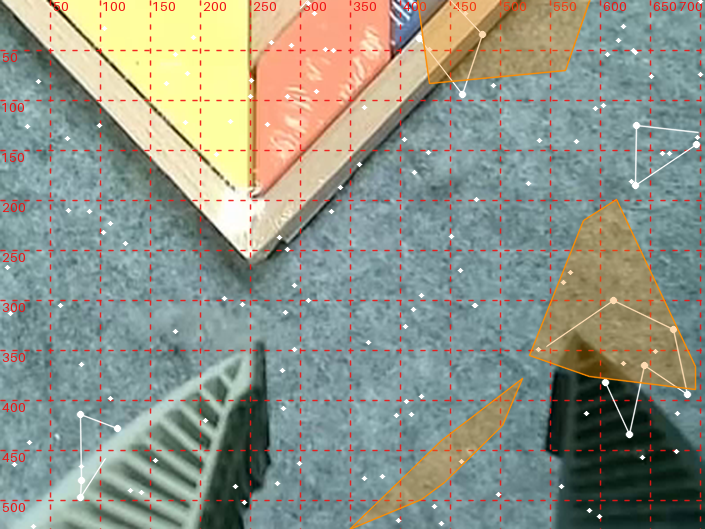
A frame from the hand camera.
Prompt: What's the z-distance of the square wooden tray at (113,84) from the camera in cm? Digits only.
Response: 23

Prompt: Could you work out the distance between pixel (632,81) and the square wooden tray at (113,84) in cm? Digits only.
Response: 14

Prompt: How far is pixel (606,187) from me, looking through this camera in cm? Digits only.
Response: 21

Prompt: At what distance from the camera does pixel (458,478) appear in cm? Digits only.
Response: 21

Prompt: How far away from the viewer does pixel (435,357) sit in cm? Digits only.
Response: 22

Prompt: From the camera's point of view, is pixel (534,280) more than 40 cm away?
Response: no

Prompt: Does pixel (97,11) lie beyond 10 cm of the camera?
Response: yes

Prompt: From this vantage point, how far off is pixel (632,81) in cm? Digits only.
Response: 21

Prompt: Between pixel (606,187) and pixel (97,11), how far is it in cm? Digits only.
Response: 15

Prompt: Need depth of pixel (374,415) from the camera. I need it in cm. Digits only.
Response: 22

